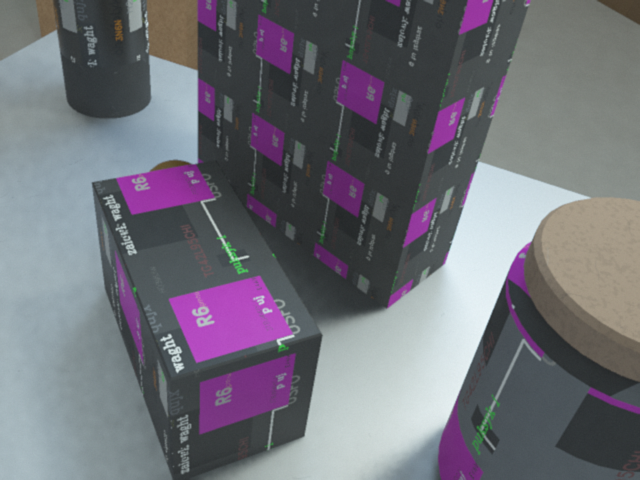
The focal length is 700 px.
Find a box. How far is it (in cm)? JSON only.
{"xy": [205, 317], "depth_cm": 27.3}
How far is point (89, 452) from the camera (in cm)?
30.4
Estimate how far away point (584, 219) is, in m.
0.246
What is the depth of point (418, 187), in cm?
33.2
